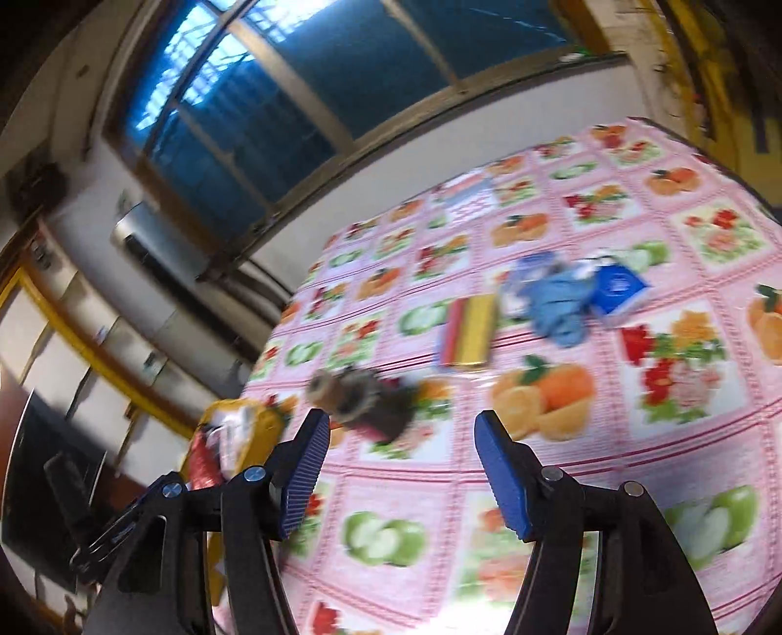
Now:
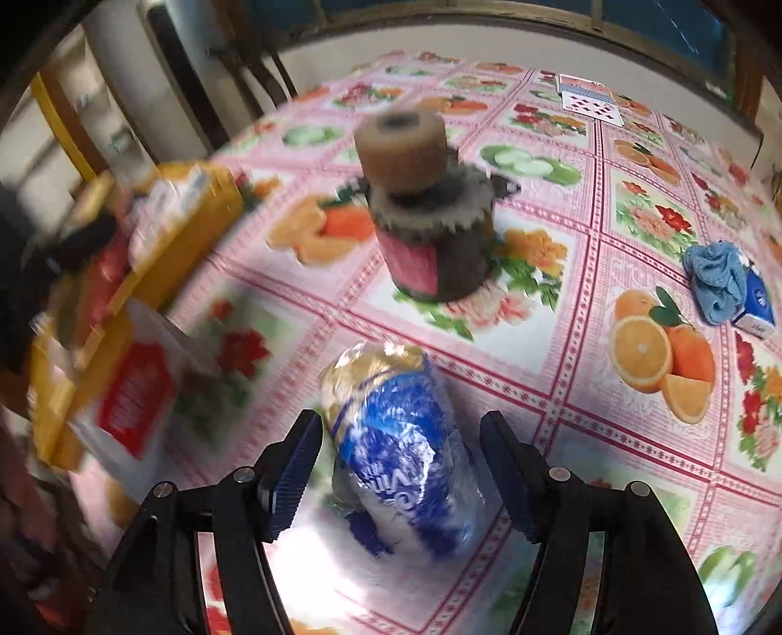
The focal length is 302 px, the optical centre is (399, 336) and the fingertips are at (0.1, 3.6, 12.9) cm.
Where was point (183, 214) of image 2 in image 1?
[246, 439]
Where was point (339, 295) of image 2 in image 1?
[344, 460]
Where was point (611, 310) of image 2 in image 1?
[488, 397]
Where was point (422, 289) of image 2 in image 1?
[381, 440]
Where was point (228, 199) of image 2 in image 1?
[270, 420]
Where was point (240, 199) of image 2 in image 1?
[278, 417]
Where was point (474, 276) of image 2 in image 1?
[399, 424]
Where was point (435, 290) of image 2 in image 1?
[386, 438]
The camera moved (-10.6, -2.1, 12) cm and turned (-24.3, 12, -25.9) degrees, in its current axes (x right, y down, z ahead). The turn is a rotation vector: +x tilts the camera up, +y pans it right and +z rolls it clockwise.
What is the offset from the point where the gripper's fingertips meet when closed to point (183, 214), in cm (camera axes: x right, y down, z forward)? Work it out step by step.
Same point in image 1: (246, 439)
Lens distortion: too large to triangulate
Depth ~ 17.9 cm
Right of the camera ~ -17.1 cm
Down from the camera ~ -9.7 cm
From the fingertips = (right, down, depth) - fingertips = (-17.1, -9.7, 17.9) - (0.1, 3.6, 12.9) = (-17.2, -13.3, 5.0) cm
Would the fingertips close on that exact spot? no
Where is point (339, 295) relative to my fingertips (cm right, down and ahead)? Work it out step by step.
Same point in image 1: (344, 460)
Lens distortion: too large to triangulate
Depth ~ 17.1 cm
Right of the camera = (x - centre x) * depth / focal length = (339 - 399) * 17.1 / 302 = -3.4 cm
Down from the camera = (y - centre y) * depth / focal length = (295 - 336) * 17.1 / 302 = -2.3 cm
From the fingertips = (right, down, depth) - fingertips = (-3.4, -2.3, 17.1) - (0.1, 3.6, 12.9) = (-3.5, -5.9, 4.2) cm
Would the fingertips close on that exact spot? no
